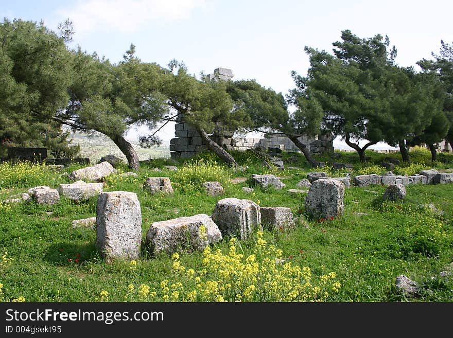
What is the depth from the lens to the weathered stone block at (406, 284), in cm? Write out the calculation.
Edge pixels: (394, 285), (418, 285)
Actual span across the view ≈ 31.7 cm
Apparent span = 418 − 394 = 24 px
Focal length ≈ 370 px
Depth = focal length × actual span ÷ apparent span = 370 × 31.7 ÷ 24 = 488.7 cm
